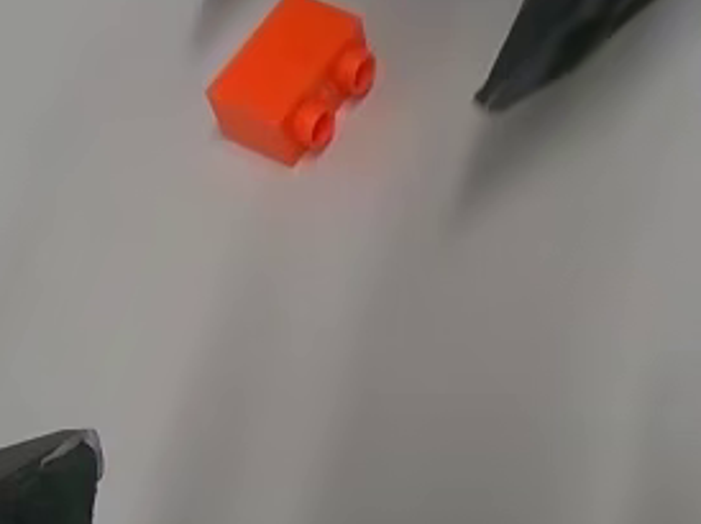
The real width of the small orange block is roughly 2 cm.
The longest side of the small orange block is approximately 3 cm.
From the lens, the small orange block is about 20 cm away.
